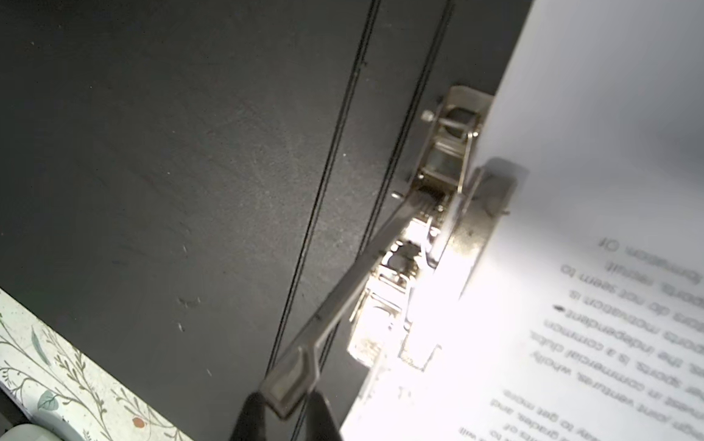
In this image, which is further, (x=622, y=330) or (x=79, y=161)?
(x=79, y=161)

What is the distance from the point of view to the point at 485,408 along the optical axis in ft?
0.491

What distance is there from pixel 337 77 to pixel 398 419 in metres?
0.118

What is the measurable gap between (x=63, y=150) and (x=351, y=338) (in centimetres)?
16.0

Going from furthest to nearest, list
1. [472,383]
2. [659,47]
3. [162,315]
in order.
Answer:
[162,315] > [472,383] > [659,47]

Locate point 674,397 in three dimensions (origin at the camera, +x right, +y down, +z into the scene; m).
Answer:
(0.084, 0.043, 0.129)

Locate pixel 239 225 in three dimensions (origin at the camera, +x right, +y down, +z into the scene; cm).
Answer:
(-4.6, 0.2, 16.1)

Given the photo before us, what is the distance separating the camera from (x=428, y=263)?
13.7cm

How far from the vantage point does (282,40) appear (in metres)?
0.129

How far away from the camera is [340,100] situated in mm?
130

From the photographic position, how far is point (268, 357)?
18.0 centimetres

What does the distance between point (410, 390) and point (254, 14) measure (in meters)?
0.134

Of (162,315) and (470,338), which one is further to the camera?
(162,315)

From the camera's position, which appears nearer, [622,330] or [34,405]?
[622,330]

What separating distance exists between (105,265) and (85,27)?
0.361 feet

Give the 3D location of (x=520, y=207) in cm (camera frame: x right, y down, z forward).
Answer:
(4.5, -0.4, 12.3)

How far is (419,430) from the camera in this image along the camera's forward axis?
0.531 feet

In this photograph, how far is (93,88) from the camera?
16.2cm

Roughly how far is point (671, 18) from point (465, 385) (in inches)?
4.32

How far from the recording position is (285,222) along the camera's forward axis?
0.500ft

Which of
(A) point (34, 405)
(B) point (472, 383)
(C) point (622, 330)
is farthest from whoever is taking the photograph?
(A) point (34, 405)

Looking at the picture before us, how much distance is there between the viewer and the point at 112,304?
206 millimetres
